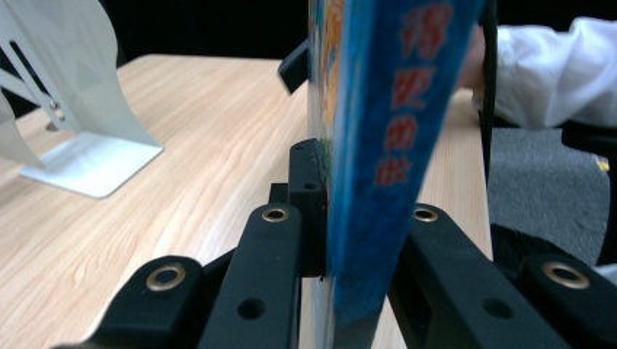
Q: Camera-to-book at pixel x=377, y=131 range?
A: Around 1.7 inches.
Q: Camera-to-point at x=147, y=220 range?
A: Around 10.7 inches.
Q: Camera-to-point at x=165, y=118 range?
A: Around 16.4 inches.
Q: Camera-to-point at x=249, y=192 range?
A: Around 11.4 inches.
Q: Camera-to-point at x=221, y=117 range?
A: Around 16.0 inches.
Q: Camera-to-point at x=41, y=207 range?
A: Around 11.7 inches.
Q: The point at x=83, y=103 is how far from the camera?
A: 14.1 inches from the camera.
